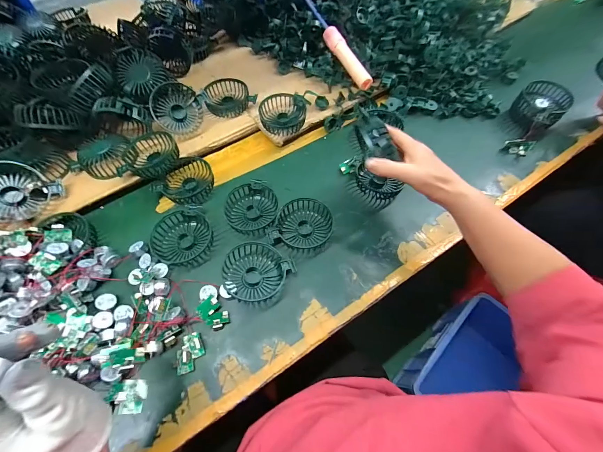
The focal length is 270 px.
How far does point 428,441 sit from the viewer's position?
0.22 metres

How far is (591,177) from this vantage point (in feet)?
1.95

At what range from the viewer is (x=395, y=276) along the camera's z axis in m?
0.41

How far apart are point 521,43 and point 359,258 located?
94.2 cm

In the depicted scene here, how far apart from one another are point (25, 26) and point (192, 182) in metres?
0.58

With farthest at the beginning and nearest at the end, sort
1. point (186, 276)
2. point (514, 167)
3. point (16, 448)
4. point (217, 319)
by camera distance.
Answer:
point (514, 167) → point (186, 276) → point (217, 319) → point (16, 448)

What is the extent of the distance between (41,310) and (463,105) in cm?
81.1

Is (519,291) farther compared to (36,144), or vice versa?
(36,144)

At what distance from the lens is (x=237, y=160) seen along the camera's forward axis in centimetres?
52.4

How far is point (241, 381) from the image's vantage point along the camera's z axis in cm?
33.9

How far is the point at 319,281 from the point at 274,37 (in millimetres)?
589

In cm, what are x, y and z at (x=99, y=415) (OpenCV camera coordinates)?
(-16.3, 15.3, 22.0)

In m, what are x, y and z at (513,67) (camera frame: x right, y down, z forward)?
(0.514, -0.384, 0.658)

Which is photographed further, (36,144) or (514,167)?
(514,167)

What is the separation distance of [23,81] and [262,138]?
40.2cm

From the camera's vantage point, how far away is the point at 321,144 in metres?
0.55

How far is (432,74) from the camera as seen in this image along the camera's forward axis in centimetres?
58.0

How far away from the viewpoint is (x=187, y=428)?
1.038 feet

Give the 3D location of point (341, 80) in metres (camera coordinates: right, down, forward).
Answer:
(0.087, -0.319, 0.597)

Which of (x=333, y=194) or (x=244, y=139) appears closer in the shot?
(x=333, y=194)

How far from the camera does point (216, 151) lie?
1.729ft

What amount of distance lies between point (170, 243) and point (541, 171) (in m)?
0.68

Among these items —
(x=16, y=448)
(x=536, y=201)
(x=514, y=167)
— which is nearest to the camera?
(x=16, y=448)
